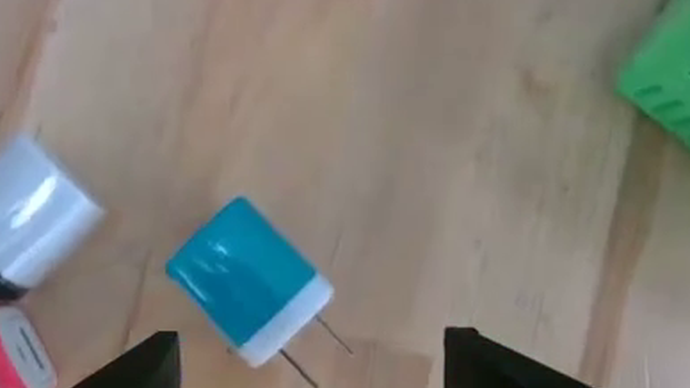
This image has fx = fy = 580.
> If the jaws kept going straight ahead, would they pass within 40 millimetres of the white plug at pixel (x=9, y=214)? Answer yes or no.
no
> Do you know how far the fingertips are from the teal plug at pixel (x=244, y=285)? Roughly is fine. Spell it out.
forty millimetres
> By how much should the gripper move forward to bring its tips level with the white plug at pixel (x=9, y=214)? Roughly is fine. Spell it out.
forty-two millimetres
